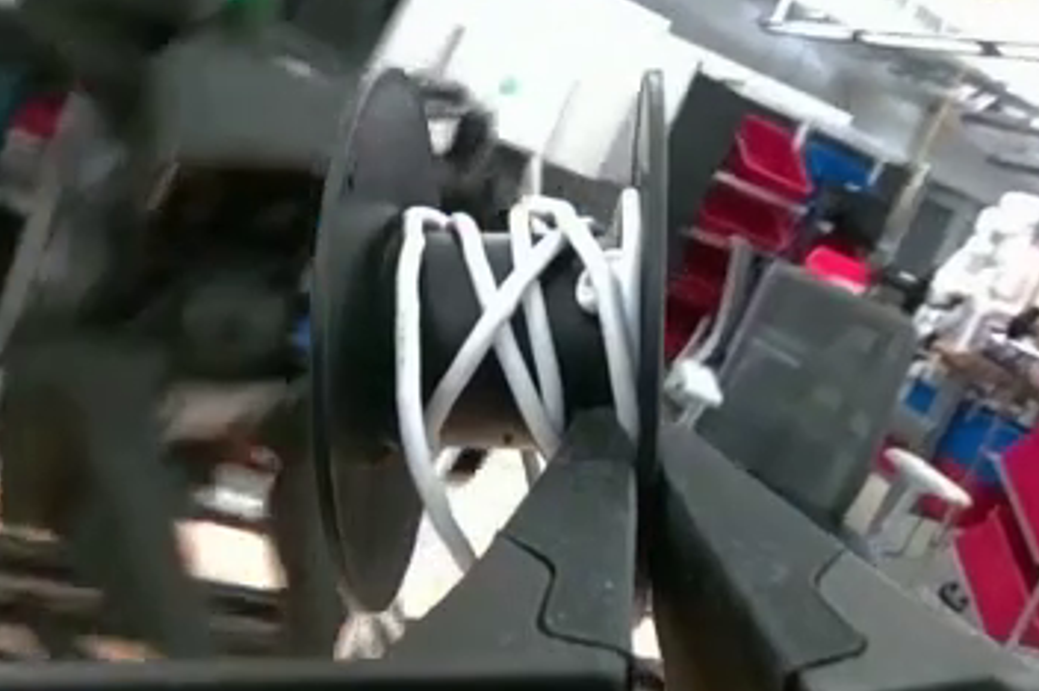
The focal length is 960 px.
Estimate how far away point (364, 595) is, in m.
0.11
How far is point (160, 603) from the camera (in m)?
0.19
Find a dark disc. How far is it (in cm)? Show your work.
Location: (385, 178)
Edge pixels: (354, 603), (384, 72)
Size in pixels = √((384 - 354)² + (603 - 72)²) = 532 px
True size ≈ 6.4 cm
Distance from the camera = focal length · true size / size in pixels = 960 · 6.4 / 532 = 11.5 cm
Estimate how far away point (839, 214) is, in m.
4.83
